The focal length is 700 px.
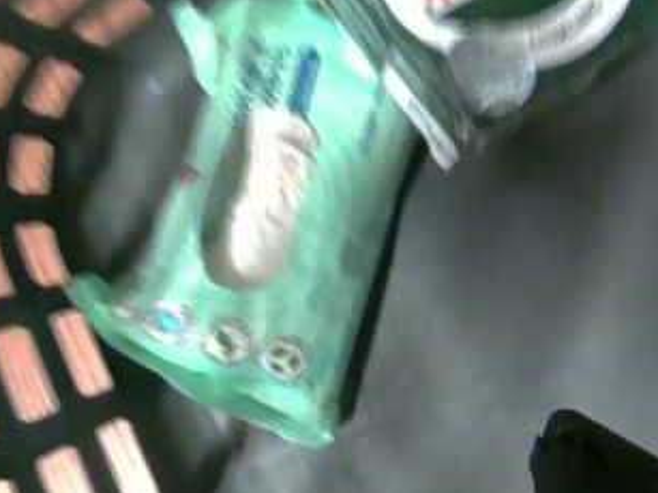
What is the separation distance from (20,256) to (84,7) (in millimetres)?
72

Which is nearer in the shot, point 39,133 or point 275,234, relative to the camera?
point 275,234

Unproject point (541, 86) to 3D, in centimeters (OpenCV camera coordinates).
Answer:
(4.5, -3.5, 15.7)

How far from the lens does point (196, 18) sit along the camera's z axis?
0.542 feet

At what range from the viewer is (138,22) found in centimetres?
18.7

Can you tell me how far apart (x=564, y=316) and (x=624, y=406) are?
0.079 ft

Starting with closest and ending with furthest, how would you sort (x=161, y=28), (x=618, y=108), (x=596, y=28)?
(x=596, y=28), (x=618, y=108), (x=161, y=28)

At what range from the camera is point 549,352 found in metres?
0.182

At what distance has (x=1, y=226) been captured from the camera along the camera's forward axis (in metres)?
0.186

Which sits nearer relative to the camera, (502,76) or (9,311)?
(502,76)

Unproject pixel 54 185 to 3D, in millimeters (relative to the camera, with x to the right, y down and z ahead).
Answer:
(-86, -19, 208)

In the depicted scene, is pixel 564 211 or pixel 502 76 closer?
pixel 502 76

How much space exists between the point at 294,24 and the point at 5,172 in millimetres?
96

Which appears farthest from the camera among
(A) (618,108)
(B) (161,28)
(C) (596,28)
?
(B) (161,28)

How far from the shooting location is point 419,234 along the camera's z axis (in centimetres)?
18.9

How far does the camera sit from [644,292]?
175 mm

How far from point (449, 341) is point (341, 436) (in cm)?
4.0

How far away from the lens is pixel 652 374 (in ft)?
0.576

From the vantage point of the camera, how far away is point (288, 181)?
160mm

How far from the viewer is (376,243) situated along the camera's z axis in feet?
0.582

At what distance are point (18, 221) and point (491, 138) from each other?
0.133m

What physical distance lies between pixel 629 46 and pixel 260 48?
0.079 meters

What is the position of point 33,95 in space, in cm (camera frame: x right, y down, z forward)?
(-8.5, -4.4, 18.9)
